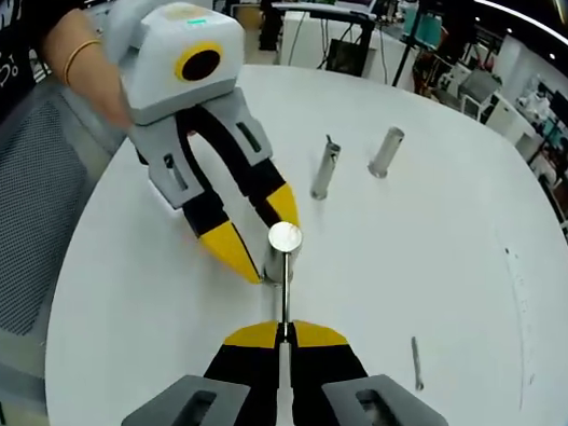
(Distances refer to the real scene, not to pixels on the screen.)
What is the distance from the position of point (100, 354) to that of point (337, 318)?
0.21m

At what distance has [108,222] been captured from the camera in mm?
190

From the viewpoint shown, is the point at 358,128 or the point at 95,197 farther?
the point at 358,128

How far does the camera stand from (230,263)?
0.13 meters

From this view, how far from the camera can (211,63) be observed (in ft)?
0.32

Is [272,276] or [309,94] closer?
[272,276]

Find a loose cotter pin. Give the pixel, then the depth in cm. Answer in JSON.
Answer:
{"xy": [416, 361], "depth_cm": 14.1}

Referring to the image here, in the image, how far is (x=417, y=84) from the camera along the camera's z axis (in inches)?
64.35

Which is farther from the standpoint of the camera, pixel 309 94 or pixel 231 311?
pixel 309 94

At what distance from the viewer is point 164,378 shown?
0.12 metres

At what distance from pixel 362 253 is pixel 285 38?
6.791 feet

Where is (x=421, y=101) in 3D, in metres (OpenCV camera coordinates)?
(0.369, -0.297, 0.473)

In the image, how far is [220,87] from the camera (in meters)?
0.13

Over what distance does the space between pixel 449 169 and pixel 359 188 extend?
8.23 inches

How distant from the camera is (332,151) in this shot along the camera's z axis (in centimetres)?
18.4

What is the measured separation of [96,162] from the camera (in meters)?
0.26

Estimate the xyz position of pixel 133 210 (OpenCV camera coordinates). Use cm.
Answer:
(-15.8, -0.3, 20.2)

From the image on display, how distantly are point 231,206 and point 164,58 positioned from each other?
0.15 metres
